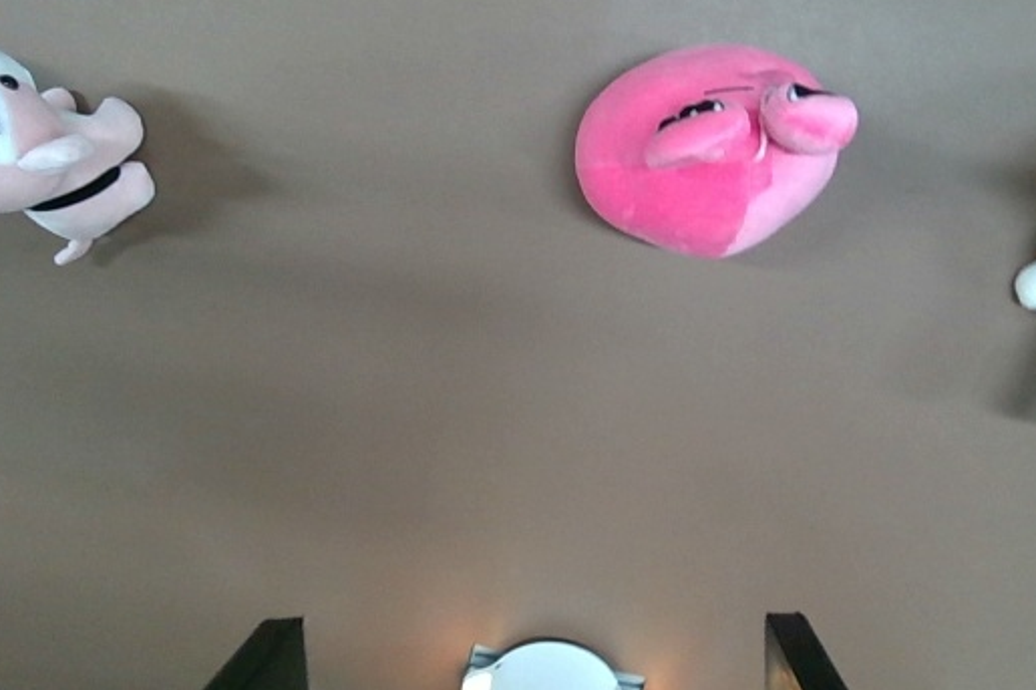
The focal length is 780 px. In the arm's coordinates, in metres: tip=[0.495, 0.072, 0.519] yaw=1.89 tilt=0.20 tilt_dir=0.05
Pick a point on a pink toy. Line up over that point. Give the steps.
Pink toy: at (703, 151)
Where the gripper would land: (601, 223)
Gap right in the image ≈ 0.064 m
Gap up in the image ≈ 0.074 m
Image right, in the arm's axes = (cos(yaw), sin(yaw)) = (cos(1.89), sin(1.89)) = (-0.314, 0.949)
Image up, in the arm's axes = (-sin(yaw), cos(yaw)) = (-0.949, -0.314)
Move = gap right * image right + gap up * image up = 0.064 * (-0.314, 0.949) + 0.074 * (-0.949, -0.314) = (-0.090, 0.037) m
New position = tip + move = (0.495, 0.072) + (-0.090, 0.037) = (0.405, 0.109) m
Length of the move = sqrt((-0.090)^2 + 0.037^2) = 0.097 m
Lined up to begin with (within 0.02 m)? 0.097 >= 0.02, so no
